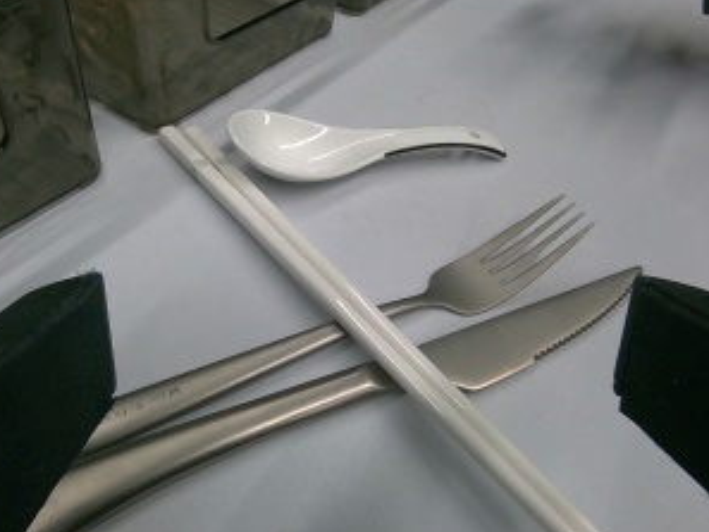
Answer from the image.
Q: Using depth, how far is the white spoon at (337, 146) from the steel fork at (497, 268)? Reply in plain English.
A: The straight-line distance between the white spoon at (337, 146) and the steel fork at (497, 268) is 8.6 cm.
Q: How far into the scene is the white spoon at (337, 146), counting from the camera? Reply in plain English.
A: In camera coordinates, the white spoon at (337, 146) has a depth of 22.9 cm.
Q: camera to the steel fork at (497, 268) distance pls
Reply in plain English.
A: The image puts the steel fork at (497, 268) at a depth of 21.0 cm.
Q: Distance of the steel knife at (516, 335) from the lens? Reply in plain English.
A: The steel knife at (516, 335) sits 18.8 cm from the camera.
